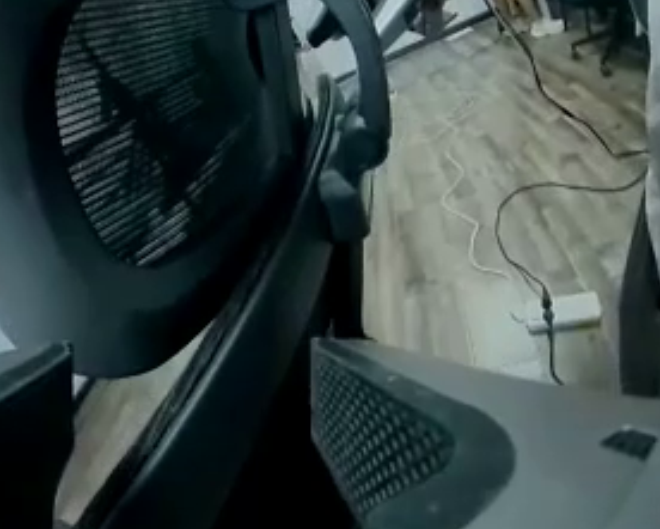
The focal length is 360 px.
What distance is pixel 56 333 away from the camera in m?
0.120

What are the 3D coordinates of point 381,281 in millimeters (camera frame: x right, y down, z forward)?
(237, 79, 1779)

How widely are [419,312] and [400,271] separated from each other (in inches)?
10.45

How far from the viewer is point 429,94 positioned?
123.68 inches

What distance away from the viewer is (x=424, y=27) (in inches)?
13.39

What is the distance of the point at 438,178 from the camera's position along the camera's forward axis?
2194mm

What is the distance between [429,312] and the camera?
5.090 feet

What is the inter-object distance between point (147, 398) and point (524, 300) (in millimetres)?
1763

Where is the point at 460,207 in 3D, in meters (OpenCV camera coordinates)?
(0.681, -0.274, 1.940)

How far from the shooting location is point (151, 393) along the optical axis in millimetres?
1760

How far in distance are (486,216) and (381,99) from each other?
1.783 metres

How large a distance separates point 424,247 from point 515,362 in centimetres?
72.1

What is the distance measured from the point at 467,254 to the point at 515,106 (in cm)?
140.9

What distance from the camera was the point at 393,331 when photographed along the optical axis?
5.076 ft

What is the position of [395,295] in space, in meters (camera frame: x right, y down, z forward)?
(0.286, 0.137, 1.681)

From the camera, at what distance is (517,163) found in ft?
6.496

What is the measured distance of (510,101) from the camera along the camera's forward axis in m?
2.477
